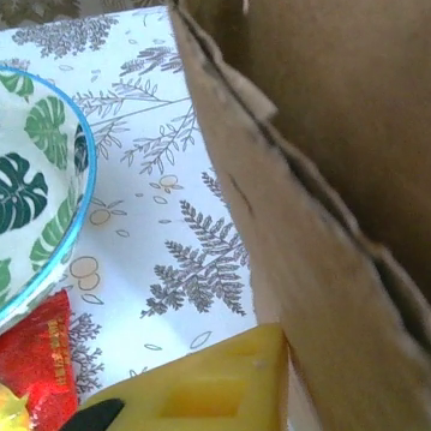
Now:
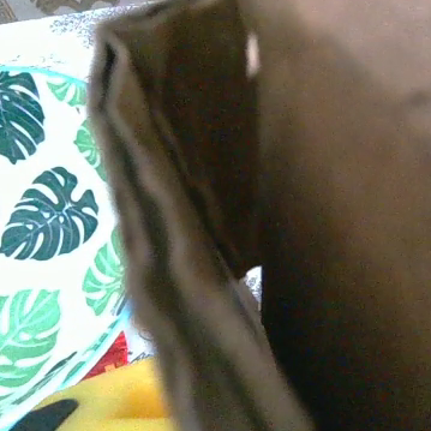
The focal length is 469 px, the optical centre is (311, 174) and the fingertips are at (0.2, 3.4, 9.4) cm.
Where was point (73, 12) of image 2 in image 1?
[35, 24]
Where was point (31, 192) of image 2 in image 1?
out of view
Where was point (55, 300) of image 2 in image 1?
[6, 267]
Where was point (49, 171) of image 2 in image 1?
[4, 157]
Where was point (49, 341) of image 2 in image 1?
out of view
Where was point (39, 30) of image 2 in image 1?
[3, 40]
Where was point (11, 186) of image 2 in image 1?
out of view
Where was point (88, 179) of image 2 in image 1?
[38, 163]
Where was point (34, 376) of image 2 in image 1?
out of view
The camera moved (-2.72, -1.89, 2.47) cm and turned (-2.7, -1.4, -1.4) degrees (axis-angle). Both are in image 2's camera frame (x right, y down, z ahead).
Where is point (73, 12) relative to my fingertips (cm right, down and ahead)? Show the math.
Same point in image 1: (35, 24)
Lens distortion: small, but the parallax is too slight for a reliable depth
Depth by eye ≈ 27.7 cm
Right of the camera ≈ -14.2 cm
Down from the camera ≈ -9.7 cm
From the fingertips = (right, down, depth) - fingertips = (-14.2, -9.7, 27.7) - (0.2, 3.4, 9.4) = (-14.4, -13.1, 18.3) cm
Would the fingertips close on that exact spot? no
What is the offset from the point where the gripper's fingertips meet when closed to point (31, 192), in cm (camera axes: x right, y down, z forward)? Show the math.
Same point in image 1: out of view, so can't triangulate
Depth by eye ≈ 18.0 cm
Right of the camera = (x - centre x) * depth / focal length = (31 - 311) * 18.0 / 469 = -10.7 cm
Down from the camera = (y - centre y) * depth / focal length = (192 - 174) * 18.0 / 469 = 0.7 cm
From the fingertips = (right, down, depth) - fingertips = (-10.7, 0.7, 18.0) - (0.2, 3.4, 9.4) = (-10.9, -2.7, 8.6) cm
Would the fingertips close on that exact spot? no
